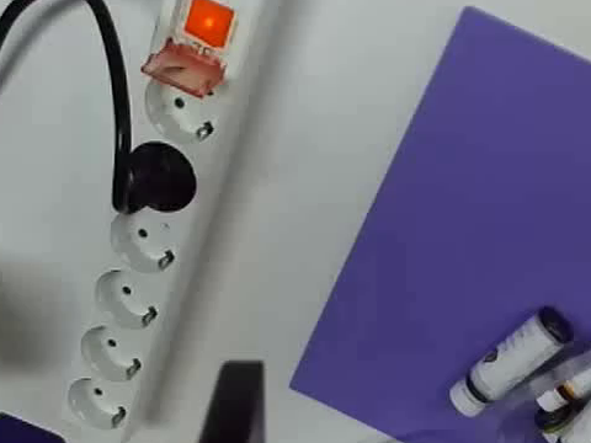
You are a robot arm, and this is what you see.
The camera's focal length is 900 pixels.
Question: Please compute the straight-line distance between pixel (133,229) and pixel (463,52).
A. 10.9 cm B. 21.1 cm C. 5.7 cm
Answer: B. 21.1 cm

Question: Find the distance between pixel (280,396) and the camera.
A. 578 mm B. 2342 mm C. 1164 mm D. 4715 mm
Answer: A. 578 mm

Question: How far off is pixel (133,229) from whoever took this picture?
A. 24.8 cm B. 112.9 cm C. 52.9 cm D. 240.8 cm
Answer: C. 52.9 cm

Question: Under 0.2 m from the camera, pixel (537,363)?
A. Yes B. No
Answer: B. No

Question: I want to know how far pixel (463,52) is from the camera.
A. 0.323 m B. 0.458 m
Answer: B. 0.458 m

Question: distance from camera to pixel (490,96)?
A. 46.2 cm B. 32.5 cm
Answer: A. 46.2 cm

